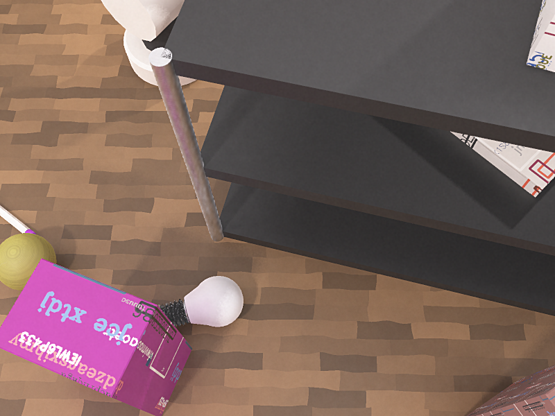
**Question:** Where along the depth axis is the box near (96, 337), counting from the camera? Answer in a sentence.
**Answer:** The depth at the box near (96, 337) is 41.1 centimeters.

**Question:** How far away from the viewer does the spot at (359, 118) sit? Answer in a sentence.
**Answer:** The spot at (359, 118) appears at a camera distance of 49.0 centimeters.

**Question:** I'd like to know the distance between the bulb near (207, 304) and the ball near (23, 258). Answer in a sentence.
**Answer:** distance from the bulb near (207, 304) to the ball near (23, 258) is roughly 18.0 centimeters

**Question:** is the spot at (439, 212) closer than 100 centimeters to the camera
Answer yes or no.
**Answer:** Yes.

**Question:** Report the point-to-point distance between the box near (96, 337) and the spot at (359, 118). Answer in a sentence.
**Answer:** The distance separating the box near (96, 337) and the spot at (359, 118) is roughly 26.8 centimeters.

**Question:** Relative to the camera, is the bulb near (207, 304) nearer than the spot at (551, 100)? Answer yes or no.
**Answer:** No.

